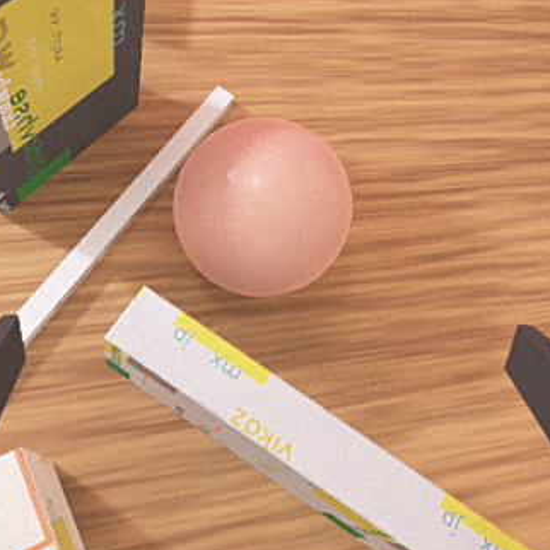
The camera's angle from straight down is 25 degrees.
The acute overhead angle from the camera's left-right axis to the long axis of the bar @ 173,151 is 58 degrees.
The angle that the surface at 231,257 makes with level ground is 66 degrees.
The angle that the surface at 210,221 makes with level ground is 56 degrees.
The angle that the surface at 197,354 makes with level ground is 0 degrees.
